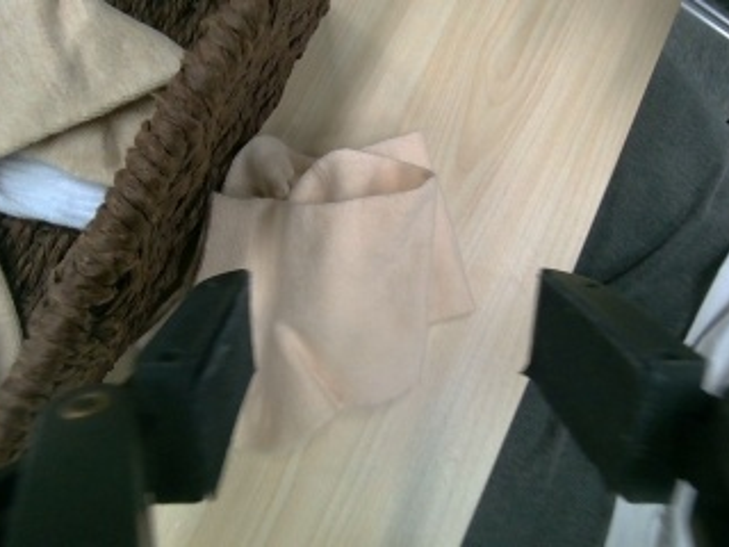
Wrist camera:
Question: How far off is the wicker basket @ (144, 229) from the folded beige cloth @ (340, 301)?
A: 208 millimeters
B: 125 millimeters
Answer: B: 125 millimeters

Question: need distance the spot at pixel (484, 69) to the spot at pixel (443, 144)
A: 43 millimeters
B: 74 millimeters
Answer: A: 43 millimeters

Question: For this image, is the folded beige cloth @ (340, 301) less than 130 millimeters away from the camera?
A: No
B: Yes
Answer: A: No

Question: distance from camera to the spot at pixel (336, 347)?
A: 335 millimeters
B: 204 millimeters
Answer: B: 204 millimeters

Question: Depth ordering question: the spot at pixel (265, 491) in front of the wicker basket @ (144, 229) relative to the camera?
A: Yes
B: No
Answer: B: No

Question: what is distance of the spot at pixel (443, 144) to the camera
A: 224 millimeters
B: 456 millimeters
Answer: A: 224 millimeters

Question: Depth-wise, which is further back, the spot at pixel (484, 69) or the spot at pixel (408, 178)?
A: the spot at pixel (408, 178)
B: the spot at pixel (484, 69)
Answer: B: the spot at pixel (484, 69)

